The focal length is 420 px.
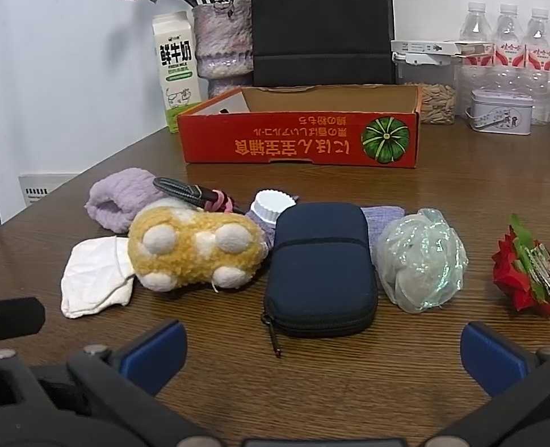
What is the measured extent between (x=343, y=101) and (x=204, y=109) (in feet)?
0.786

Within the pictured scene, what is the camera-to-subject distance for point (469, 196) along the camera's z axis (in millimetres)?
406

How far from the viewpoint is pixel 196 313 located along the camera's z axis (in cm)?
28.8

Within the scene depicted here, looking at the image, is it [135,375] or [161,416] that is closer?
[161,416]

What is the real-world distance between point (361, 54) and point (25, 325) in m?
0.644

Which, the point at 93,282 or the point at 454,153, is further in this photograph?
the point at 454,153

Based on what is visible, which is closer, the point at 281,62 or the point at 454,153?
the point at 454,153

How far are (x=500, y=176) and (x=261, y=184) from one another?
28.6 centimetres

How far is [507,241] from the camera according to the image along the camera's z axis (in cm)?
25.4

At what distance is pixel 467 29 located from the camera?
26.02 inches

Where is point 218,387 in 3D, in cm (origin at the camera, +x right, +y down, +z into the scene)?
(-3.3, 9.2, 22.4)

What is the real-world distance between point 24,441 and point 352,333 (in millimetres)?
216

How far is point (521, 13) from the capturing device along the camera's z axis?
0.613 m

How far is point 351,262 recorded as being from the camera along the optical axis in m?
0.273

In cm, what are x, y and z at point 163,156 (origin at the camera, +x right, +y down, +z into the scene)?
(-17.8, -10.5, 64.6)

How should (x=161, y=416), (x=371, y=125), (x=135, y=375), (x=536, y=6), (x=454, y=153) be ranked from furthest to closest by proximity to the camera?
(x=536, y=6)
(x=454, y=153)
(x=371, y=125)
(x=135, y=375)
(x=161, y=416)

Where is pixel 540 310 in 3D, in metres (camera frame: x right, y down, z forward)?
(0.170, 0.057, 0.229)

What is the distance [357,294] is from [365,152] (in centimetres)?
29.0

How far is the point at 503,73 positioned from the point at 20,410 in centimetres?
79.2

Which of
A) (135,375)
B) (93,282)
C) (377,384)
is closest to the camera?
(135,375)

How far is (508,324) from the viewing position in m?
0.235

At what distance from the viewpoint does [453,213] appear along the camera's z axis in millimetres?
380

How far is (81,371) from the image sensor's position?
78mm
